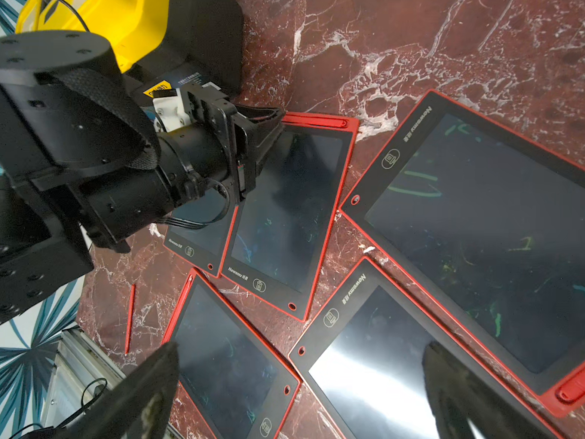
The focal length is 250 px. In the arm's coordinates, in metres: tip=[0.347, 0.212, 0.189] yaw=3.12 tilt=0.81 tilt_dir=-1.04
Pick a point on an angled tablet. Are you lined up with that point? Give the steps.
Angled tablet: pixel (286, 213)
Spot straight below the gripper: (386, 301)
Gap right in the image ≈ -0.115 m
Gap up in the image ≈ 0.091 m
Image right, in the arm's axes = (cos(yaw), sin(yaw)) = (cos(3.12), sin(3.12)) = (-1.000, 0.022)
Image up, in the arm's axes = (-sin(yaw), cos(yaw)) = (-0.022, -1.000)
Move = gap right * image right + gap up * image up = -0.115 * (-1.000, 0.022) + 0.091 * (-0.022, -1.000) = (0.113, -0.094) m
Target = tip + move = (0.347, 0.212) + (0.113, -0.094) = (0.460, 0.118) m
Distance to move = sqrt(0.113^2 + (-0.094)^2) = 0.147 m
Lined up (within 0.02 m)? 0.147 >= 0.02, so no
